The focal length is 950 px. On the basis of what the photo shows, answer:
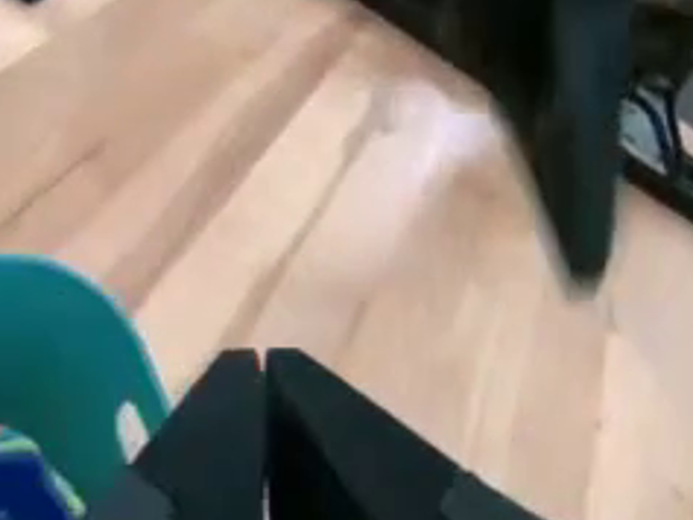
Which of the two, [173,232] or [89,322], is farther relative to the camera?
[173,232]

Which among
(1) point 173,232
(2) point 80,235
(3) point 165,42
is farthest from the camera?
(3) point 165,42

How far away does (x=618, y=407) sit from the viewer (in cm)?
56.8

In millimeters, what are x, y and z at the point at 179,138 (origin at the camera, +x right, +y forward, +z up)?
(-94, 518, 68)

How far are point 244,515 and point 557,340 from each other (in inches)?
20.87

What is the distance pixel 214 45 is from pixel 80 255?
9.18 inches

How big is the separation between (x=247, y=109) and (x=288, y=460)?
0.50 m

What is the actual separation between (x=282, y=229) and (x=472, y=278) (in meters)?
0.13

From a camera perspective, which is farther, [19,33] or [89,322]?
[19,33]

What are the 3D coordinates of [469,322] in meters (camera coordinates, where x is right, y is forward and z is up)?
(0.064, 0.548, -0.034)

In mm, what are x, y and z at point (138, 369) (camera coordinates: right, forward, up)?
(-65, 290, -34)

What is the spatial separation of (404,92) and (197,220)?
26.4cm

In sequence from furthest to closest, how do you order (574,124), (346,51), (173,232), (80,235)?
1. (346,51)
2. (173,232)
3. (80,235)
4. (574,124)

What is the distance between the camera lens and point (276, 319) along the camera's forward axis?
46.5 centimetres

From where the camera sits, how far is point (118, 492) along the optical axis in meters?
0.07

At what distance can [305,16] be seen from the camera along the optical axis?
0.70 meters

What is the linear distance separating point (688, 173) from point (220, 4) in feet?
1.32

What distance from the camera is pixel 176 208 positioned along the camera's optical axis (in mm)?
479

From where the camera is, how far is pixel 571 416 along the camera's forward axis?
0.54 m

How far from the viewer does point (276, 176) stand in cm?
54.3

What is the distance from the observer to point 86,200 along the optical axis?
44.6 cm

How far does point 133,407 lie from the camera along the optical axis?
292 millimetres

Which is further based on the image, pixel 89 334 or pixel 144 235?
pixel 144 235
